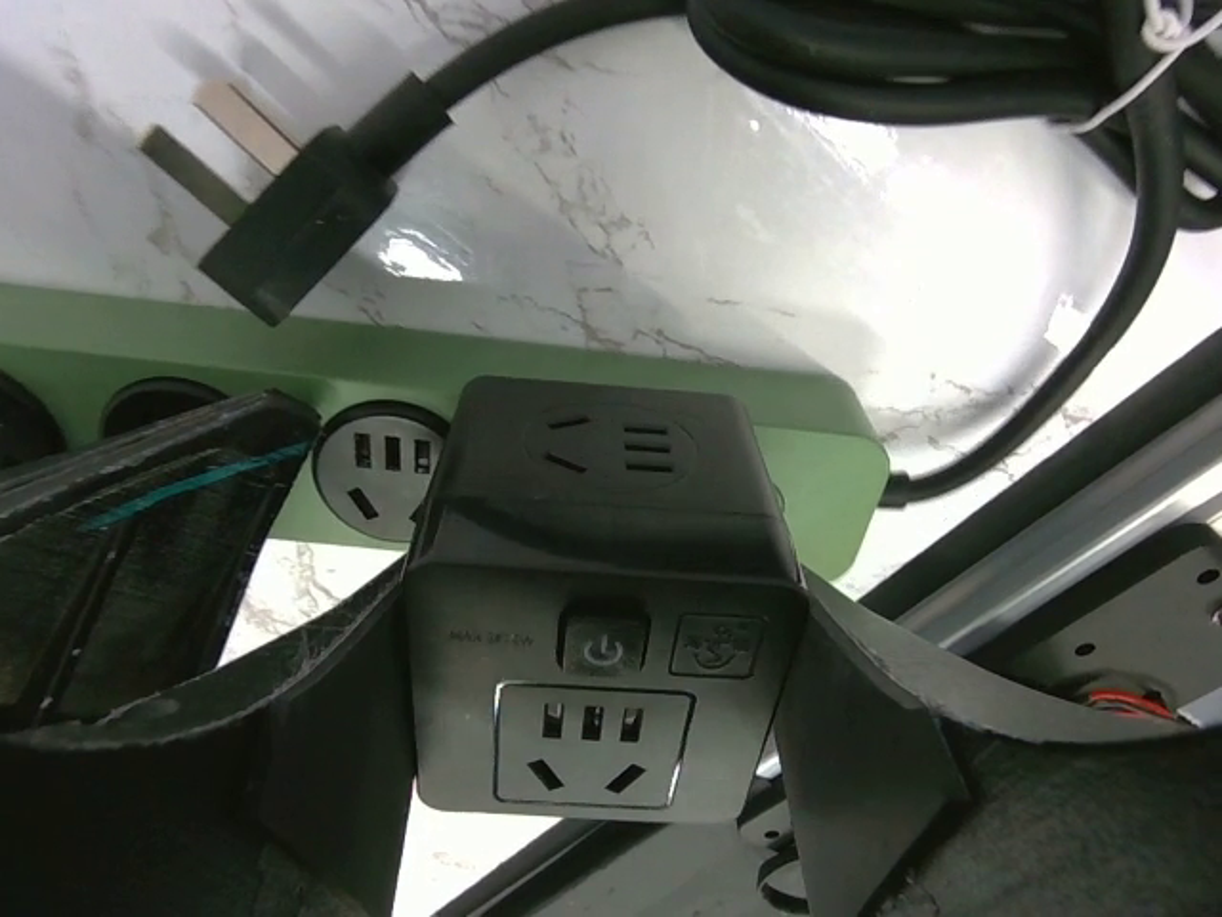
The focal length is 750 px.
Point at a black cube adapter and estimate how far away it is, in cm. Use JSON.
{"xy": [604, 597], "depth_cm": 10.7}
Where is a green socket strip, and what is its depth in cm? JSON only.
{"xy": [73, 348], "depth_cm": 14.9}
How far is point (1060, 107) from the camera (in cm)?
13.2
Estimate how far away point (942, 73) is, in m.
0.127
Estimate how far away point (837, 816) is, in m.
0.096
